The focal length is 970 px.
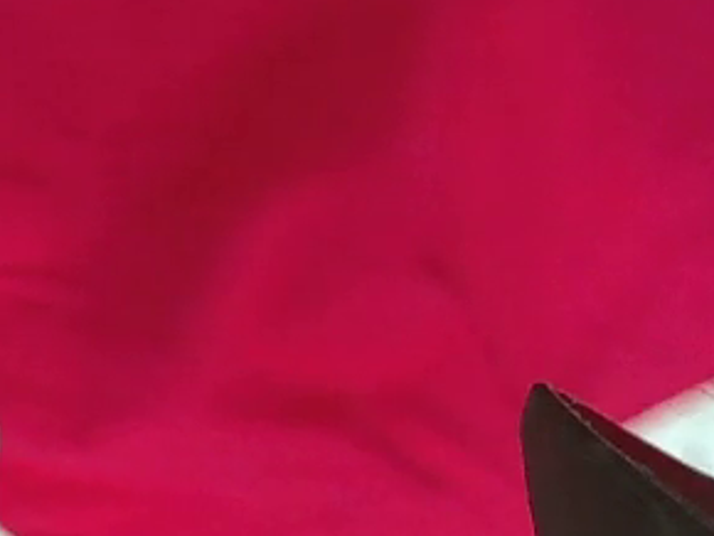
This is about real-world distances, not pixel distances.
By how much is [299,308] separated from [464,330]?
0.06 m

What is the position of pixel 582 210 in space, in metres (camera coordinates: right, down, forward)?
(0.078, -0.020, 0.350)

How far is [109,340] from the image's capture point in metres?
0.32

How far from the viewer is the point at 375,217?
1.093 ft

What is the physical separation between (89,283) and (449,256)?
0.407ft

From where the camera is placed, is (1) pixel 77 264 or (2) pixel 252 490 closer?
(1) pixel 77 264

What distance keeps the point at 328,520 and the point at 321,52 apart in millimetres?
166

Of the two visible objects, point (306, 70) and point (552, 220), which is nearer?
point (306, 70)

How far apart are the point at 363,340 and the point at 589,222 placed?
0.09 metres

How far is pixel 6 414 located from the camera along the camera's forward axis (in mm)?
316

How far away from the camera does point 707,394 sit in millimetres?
375

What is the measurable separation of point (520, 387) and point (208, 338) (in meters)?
0.12

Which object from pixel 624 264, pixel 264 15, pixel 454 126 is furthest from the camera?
pixel 624 264

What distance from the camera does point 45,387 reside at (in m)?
0.32

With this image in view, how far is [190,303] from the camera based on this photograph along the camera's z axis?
323mm

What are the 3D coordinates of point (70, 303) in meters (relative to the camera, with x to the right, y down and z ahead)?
(-0.096, 0.012, 0.314)

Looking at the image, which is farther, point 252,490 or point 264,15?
point 252,490

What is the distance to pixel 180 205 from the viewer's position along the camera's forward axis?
31.6 cm

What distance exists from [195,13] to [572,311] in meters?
0.17

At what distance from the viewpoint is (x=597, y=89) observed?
34.3 cm

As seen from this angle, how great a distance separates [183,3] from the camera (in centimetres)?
30.4

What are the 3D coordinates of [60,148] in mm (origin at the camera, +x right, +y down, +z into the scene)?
(-96, -38, 304)

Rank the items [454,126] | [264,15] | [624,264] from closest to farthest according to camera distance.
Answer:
[264,15], [454,126], [624,264]
